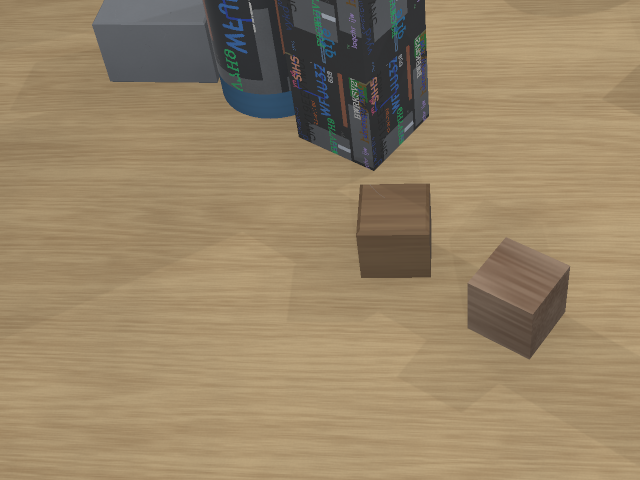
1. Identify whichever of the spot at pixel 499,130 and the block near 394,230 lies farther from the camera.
spot at pixel 499,130
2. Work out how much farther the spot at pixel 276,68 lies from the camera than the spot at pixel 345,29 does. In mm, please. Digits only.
62
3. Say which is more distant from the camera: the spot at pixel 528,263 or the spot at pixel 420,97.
spot at pixel 420,97
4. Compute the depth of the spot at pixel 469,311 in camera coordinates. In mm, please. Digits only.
388
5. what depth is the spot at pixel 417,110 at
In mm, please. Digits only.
470
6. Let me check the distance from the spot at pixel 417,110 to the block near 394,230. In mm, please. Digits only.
93
